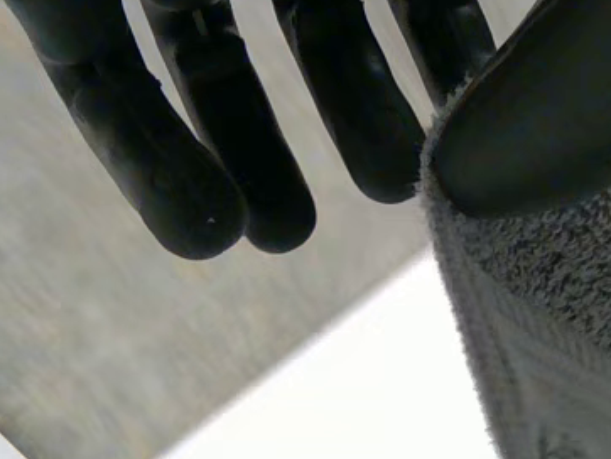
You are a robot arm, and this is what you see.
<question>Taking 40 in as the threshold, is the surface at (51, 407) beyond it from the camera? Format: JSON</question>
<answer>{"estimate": false}</answer>
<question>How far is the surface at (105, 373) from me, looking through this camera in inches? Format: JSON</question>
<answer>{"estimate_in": 27.7}</answer>
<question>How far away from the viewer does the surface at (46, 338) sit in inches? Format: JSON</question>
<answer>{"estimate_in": 27.1}</answer>
